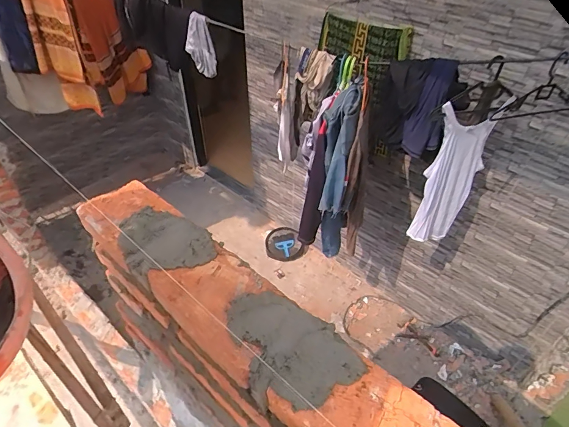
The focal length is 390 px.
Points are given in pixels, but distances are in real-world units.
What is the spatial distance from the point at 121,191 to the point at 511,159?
4.784ft

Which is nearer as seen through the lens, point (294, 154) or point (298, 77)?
point (298, 77)

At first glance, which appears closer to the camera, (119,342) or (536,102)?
(536,102)

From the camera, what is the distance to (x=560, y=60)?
1159mm

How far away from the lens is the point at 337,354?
407 mm

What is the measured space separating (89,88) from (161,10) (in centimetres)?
79.5

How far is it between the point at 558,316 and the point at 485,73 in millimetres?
1116

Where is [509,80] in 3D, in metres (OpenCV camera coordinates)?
(0.799, -0.474, 1.369)

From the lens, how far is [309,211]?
164.5cm

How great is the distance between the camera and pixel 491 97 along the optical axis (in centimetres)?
122.0

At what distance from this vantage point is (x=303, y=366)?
397 millimetres

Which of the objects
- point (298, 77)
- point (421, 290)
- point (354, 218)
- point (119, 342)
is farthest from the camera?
point (421, 290)

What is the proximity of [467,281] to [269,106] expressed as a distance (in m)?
1.486

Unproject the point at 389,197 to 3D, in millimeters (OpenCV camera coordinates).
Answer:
(563, -87, 2062)

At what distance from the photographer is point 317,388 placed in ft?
1.266

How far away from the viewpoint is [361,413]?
0.372 m

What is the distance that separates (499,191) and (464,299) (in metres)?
0.693

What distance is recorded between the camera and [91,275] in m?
2.618

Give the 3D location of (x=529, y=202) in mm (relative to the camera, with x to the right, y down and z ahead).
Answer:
(984, -45, 1552)

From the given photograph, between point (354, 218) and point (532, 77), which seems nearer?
point (532, 77)

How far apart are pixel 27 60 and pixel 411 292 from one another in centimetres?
247.3

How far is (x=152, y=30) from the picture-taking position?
168.8 centimetres

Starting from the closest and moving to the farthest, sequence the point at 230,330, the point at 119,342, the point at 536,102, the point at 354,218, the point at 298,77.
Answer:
1. the point at 230,330
2. the point at 536,102
3. the point at 298,77
4. the point at 354,218
5. the point at 119,342
